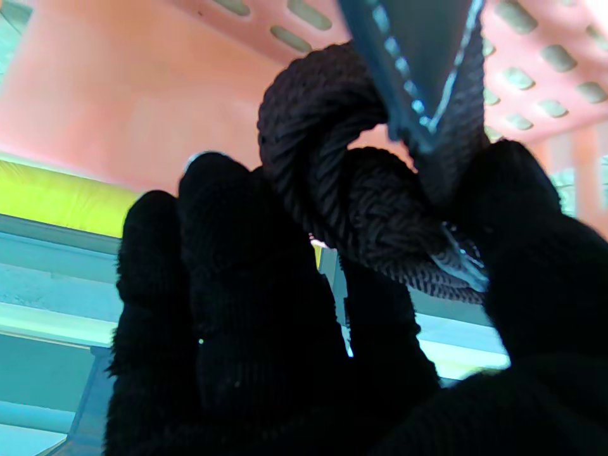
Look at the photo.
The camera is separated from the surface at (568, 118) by 165 mm.
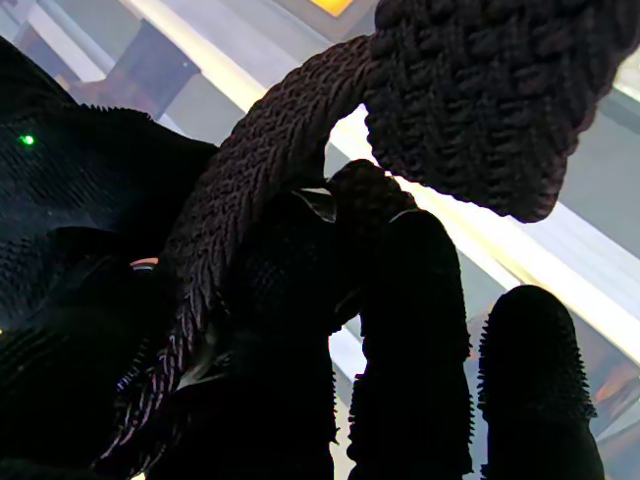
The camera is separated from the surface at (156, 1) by 607 mm.
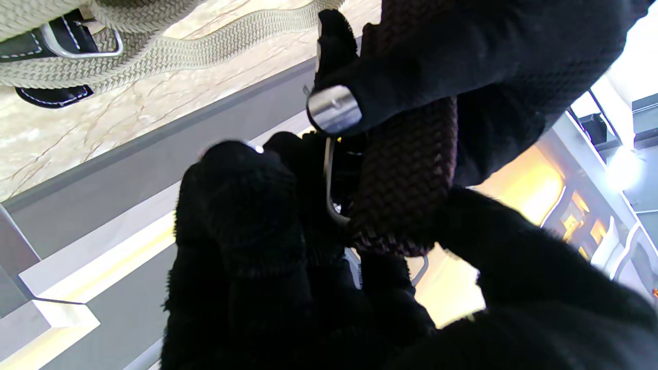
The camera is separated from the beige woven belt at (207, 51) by 294 mm.
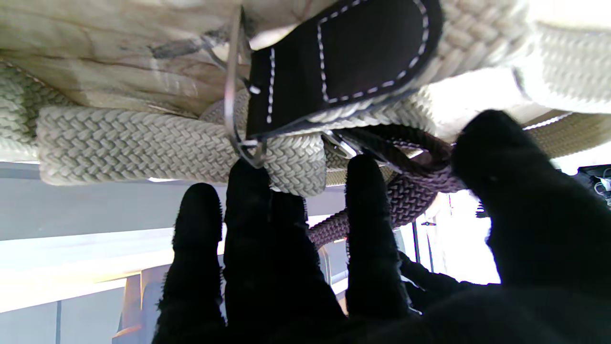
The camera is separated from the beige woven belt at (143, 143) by 107 mm.
